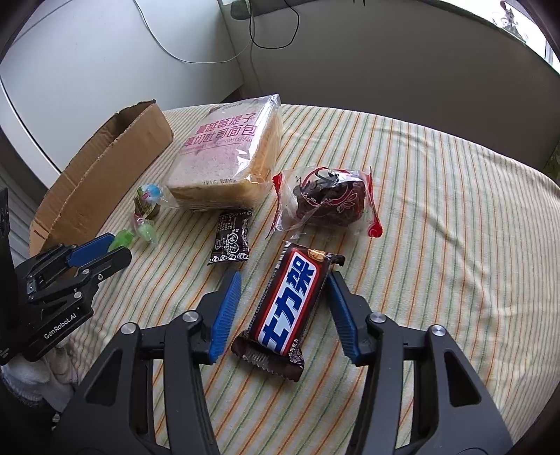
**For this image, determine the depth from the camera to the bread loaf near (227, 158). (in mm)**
146

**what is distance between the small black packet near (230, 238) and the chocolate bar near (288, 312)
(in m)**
0.066

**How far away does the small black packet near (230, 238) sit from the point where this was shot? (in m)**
0.142

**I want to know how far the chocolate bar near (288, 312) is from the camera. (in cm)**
9.8

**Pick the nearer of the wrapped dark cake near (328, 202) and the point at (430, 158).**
wrapped dark cake near (328, 202)

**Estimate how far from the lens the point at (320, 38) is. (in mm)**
411

